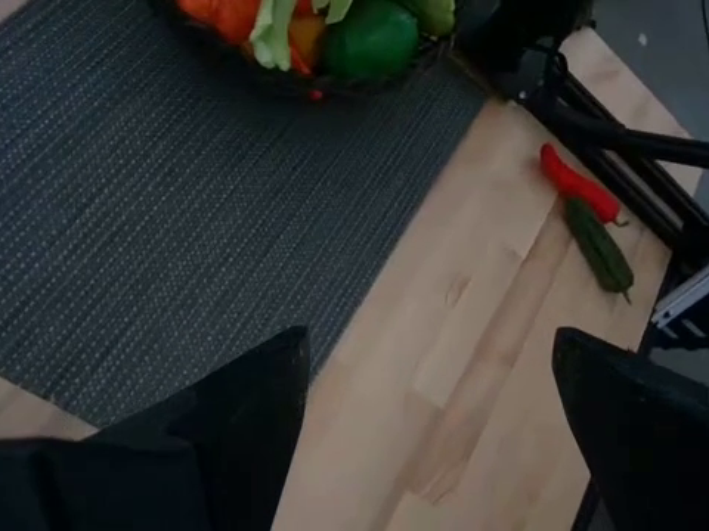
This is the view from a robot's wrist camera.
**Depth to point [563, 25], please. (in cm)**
It's 45 cm away.

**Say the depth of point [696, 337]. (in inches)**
It's about 28 in away.

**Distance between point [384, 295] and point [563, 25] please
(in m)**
About 0.32 m.

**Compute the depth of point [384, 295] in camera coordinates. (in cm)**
Looks like 46 cm.

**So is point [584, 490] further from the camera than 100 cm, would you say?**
No

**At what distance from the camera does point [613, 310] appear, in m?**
I'd say 0.55 m.

